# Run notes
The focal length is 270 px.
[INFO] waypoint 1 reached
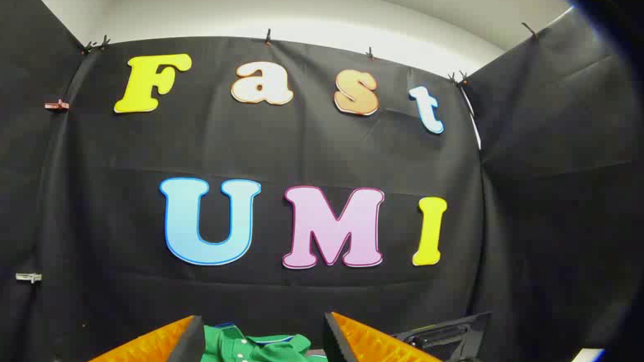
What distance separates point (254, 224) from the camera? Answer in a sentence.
It's roughly 37.0 in from the lens.
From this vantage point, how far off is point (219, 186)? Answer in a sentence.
It's 36.7 in away.
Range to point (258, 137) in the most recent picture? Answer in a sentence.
That's 40.3 in.
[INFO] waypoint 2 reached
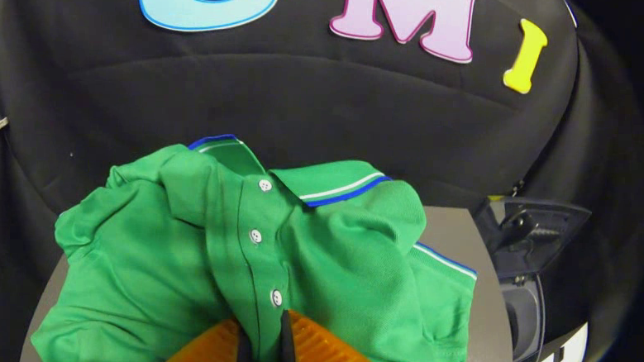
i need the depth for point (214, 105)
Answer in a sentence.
It's 22.7 in away.
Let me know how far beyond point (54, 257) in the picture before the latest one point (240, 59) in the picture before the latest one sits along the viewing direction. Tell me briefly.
Something like 17.8 in.
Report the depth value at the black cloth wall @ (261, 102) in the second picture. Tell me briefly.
Looks like 23.2 in.
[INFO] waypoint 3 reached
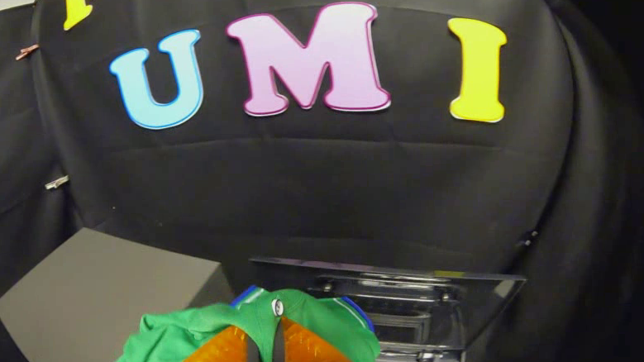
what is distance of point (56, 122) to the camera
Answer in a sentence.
The depth is 28.6 in.
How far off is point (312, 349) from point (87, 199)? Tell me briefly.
~52.2 in
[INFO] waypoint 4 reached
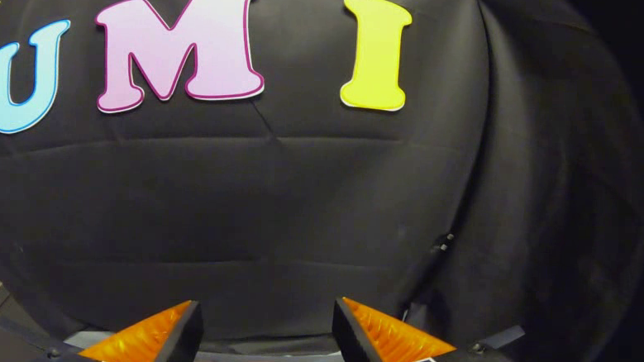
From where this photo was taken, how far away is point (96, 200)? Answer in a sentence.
It's 14.5 in away.
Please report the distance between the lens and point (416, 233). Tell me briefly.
Somewhere near 21.5 in.
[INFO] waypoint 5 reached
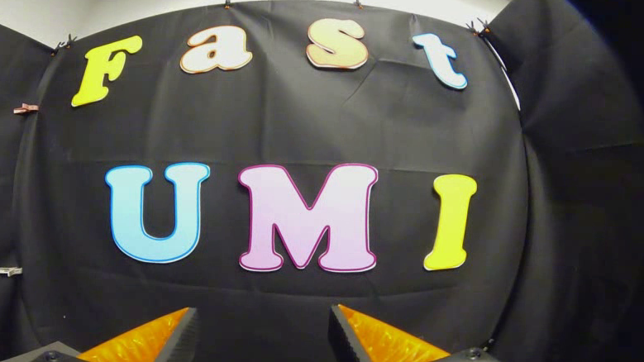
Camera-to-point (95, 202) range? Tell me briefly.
Depth: 25.3 in.
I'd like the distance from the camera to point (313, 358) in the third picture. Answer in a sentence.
It's roughly 3.5 in from the lens.
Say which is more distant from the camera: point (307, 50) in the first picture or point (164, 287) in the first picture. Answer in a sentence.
The more distant is point (307, 50) in the first picture.
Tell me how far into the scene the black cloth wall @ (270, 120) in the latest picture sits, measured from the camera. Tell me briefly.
28.9 in.
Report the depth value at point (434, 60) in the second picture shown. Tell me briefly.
About 21.4 in from the camera.
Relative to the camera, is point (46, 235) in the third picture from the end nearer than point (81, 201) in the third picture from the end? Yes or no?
yes
